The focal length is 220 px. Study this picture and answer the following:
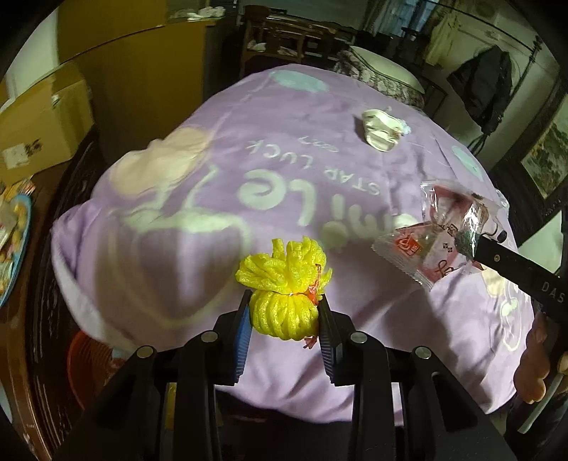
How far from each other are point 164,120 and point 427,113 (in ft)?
7.24

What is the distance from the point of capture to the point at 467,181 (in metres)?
0.41

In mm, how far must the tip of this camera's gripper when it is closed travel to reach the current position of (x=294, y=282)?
34

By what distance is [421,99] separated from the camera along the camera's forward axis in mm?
1360

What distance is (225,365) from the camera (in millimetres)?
66

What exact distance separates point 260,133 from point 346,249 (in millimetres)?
202

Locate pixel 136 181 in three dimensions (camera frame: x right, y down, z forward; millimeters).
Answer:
(-176, -71, 208)

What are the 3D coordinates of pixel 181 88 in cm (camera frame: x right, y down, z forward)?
(-32.2, -47.9, 50.0)

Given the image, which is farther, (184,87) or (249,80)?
(184,87)

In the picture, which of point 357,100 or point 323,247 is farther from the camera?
point 357,100

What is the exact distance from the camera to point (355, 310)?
7.52 inches

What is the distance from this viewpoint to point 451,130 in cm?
134.8

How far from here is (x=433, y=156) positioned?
0.41 metres

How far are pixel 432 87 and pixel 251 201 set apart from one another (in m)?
2.32

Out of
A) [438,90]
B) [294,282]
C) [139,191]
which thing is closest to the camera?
[294,282]

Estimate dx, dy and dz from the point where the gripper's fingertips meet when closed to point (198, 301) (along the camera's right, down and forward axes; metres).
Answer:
(-0.072, 0.015, 0.038)

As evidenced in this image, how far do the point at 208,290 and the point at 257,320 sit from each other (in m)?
0.09

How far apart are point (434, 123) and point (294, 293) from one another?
2.841 feet

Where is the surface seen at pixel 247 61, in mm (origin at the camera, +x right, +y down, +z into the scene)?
(-268, -1286, 1154)

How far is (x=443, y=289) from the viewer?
0.23 metres

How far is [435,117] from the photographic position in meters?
1.52

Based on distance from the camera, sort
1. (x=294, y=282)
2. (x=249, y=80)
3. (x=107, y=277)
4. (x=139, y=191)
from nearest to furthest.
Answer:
(x=294, y=282) → (x=107, y=277) → (x=139, y=191) → (x=249, y=80)

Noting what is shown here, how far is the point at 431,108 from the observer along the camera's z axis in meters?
1.49

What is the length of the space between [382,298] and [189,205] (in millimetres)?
219

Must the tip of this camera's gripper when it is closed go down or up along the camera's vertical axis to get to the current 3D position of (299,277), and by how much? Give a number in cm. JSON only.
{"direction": "up", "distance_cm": 1.8}

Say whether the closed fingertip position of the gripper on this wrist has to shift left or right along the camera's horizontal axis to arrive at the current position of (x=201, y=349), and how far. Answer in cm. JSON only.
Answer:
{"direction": "left", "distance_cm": 3.0}

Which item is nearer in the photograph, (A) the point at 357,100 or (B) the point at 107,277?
(B) the point at 107,277
